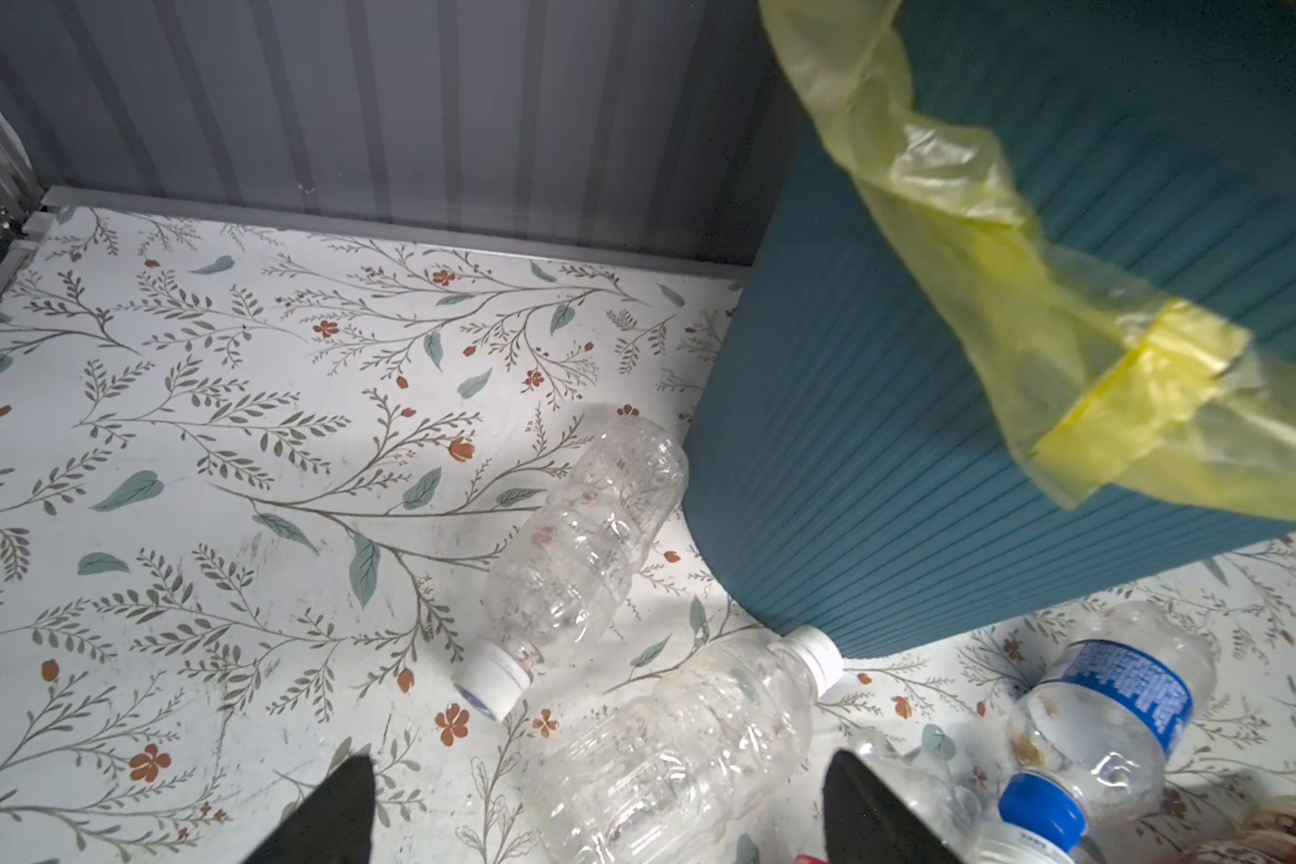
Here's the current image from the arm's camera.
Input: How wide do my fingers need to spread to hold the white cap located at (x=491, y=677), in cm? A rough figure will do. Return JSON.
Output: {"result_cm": 3}
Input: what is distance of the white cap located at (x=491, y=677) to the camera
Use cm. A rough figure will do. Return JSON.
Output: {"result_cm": 24}
